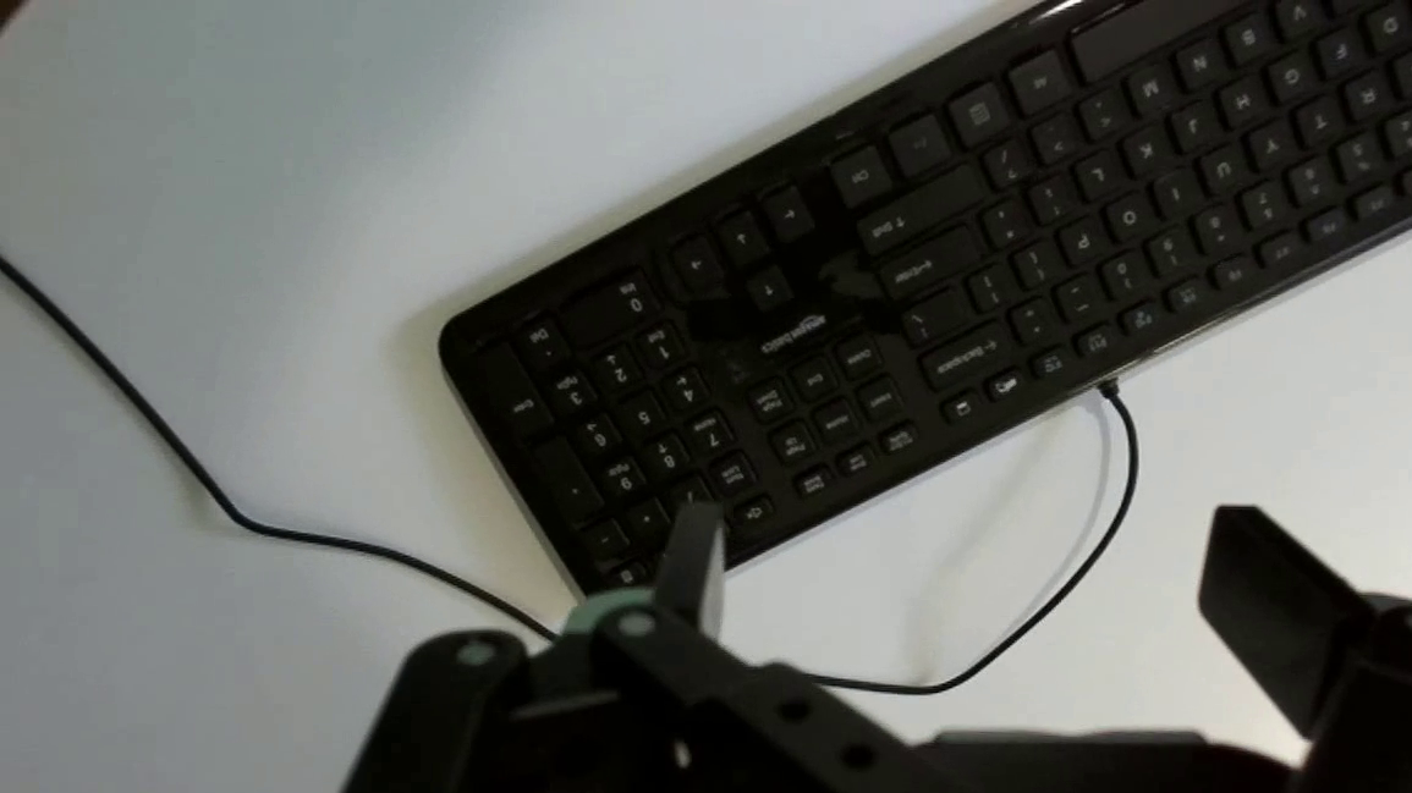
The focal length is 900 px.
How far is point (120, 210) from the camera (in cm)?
32.4
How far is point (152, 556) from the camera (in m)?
0.366
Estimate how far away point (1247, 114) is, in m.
0.327
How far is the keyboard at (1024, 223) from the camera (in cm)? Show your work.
True span ≈ 13.5 cm
Endpoints: (941, 58), (1102, 379)
Span in the image = √((1102 - 941)² + (379 - 58)²) = 359 px
Depth = focal length × true span / span in the image = 900 × 13.5 / 359 = 33.8 cm
